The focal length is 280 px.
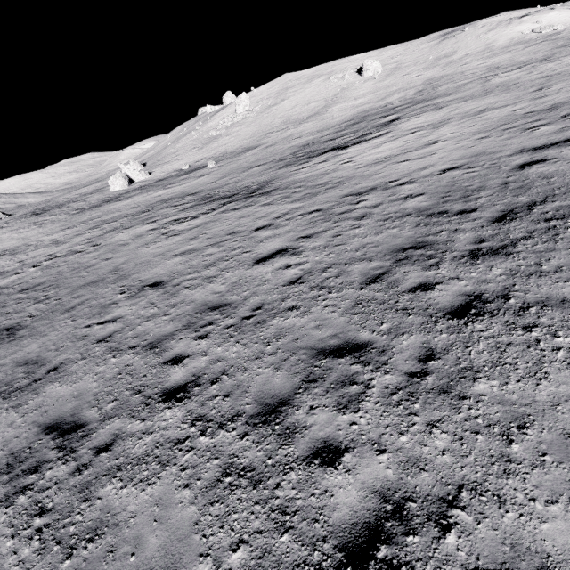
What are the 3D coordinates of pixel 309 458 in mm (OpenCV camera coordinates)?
(339, 2397, 3943)

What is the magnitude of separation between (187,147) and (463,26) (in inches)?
2285

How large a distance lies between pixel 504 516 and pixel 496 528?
159 millimetres

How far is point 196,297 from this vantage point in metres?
8.94

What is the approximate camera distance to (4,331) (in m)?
11.0

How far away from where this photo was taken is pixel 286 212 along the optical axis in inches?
523

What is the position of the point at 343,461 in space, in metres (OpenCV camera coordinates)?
(0.77, 2.35, 3.78)

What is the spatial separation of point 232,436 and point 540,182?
11.3 metres

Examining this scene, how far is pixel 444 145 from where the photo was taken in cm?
1500

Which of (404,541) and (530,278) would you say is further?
(530,278)

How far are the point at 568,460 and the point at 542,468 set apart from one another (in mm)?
302

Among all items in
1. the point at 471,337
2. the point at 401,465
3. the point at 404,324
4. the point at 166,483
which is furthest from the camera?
the point at 404,324

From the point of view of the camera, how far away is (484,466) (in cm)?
332

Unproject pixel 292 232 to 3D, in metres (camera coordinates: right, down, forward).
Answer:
(0.30, -2.07, 11.12)

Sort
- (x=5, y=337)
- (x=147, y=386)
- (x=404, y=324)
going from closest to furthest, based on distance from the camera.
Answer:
(x=404, y=324)
(x=147, y=386)
(x=5, y=337)

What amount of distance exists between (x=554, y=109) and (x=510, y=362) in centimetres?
1847

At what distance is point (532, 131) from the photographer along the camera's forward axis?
1309 centimetres

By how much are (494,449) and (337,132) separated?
30.6 metres

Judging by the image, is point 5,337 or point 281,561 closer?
point 281,561

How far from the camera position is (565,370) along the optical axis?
13.0 ft

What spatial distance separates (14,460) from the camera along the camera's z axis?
5.41 meters

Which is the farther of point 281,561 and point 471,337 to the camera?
point 471,337

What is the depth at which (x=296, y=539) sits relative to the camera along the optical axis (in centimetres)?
324
